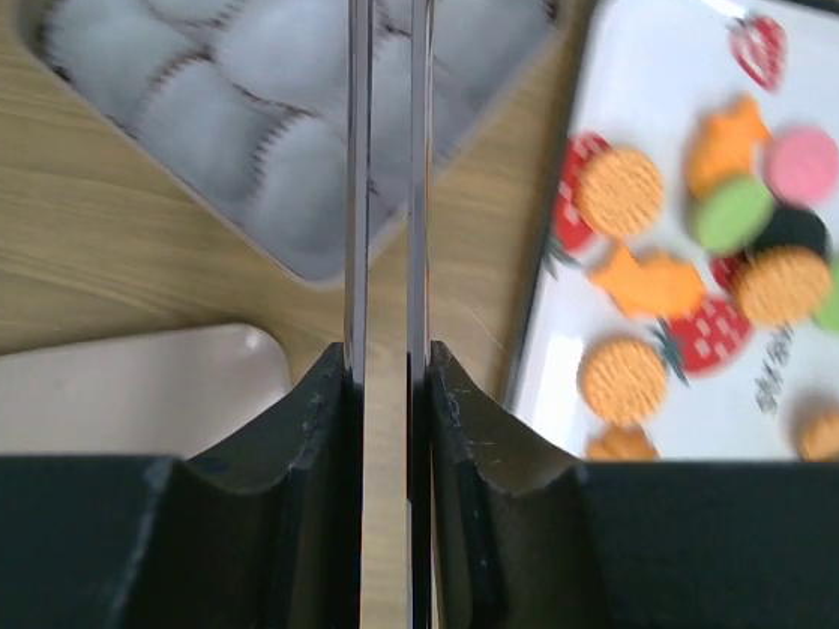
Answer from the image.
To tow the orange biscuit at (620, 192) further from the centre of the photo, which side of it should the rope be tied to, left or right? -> Right.
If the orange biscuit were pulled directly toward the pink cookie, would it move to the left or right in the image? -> Right.
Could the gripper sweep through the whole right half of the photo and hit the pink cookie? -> Yes.
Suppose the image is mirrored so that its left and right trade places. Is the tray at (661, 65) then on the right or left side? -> Left.
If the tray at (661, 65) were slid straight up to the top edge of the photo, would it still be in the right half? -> Yes.
